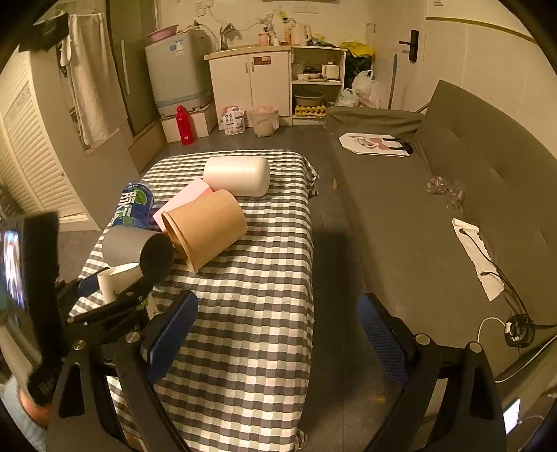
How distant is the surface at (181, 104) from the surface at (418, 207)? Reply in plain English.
A string stretched from the surface at (418, 207) to the surface at (181, 104) would measure 198.8 cm.

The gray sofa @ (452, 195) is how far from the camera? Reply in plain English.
The gray sofa @ (452, 195) has a depth from the camera of 63.5 cm.

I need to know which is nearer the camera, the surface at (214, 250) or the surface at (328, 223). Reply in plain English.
The nearer to the camera, of the surface at (214, 250) and the surface at (328, 223), is the surface at (214, 250).

